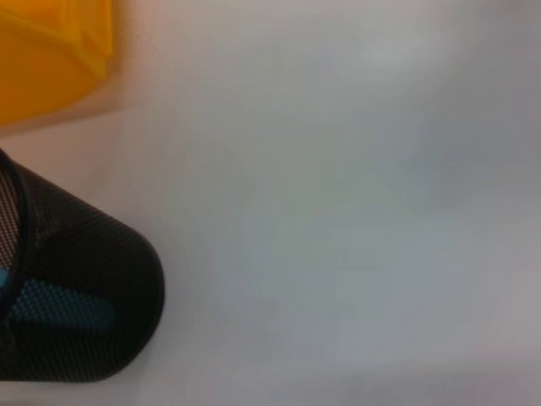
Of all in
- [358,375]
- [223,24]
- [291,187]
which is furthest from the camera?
[223,24]

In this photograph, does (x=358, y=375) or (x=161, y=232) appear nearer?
(x=358, y=375)

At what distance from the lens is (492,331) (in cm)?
19.1

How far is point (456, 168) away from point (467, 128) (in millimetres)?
19

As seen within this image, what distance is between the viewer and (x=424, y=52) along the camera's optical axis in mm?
239

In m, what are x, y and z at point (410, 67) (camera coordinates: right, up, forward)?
(0.067, 0.064, 0.239)

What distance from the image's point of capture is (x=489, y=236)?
202 millimetres

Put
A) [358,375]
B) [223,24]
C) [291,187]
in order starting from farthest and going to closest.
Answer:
[223,24] > [291,187] > [358,375]

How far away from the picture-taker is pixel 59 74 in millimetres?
252

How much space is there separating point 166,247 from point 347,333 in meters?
0.092

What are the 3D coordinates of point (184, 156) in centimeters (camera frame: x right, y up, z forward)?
(-4.1, 2.4, 25.9)

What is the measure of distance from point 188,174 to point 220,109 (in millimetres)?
38

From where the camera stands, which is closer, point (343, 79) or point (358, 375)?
point (358, 375)

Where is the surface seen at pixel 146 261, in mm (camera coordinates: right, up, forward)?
(-52, -25, 226)

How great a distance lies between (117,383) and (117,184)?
9.6 cm

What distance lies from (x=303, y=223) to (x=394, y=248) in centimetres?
4.0

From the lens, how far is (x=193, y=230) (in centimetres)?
24.2

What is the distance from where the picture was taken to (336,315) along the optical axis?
20.7 cm

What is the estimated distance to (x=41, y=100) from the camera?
27.1cm

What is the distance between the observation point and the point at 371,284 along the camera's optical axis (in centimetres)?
20.8

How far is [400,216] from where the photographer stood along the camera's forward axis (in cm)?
21.4

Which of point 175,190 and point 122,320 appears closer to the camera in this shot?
point 122,320

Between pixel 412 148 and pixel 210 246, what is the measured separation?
99mm
